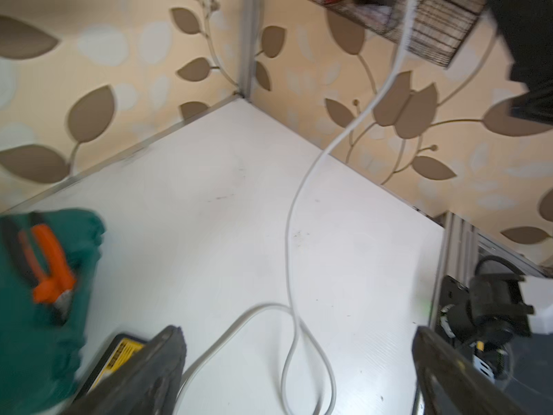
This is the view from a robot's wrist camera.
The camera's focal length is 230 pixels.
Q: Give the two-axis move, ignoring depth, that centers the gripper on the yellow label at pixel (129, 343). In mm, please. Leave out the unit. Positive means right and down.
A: (-222, 200)
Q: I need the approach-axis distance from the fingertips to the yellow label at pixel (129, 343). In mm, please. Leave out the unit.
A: 133
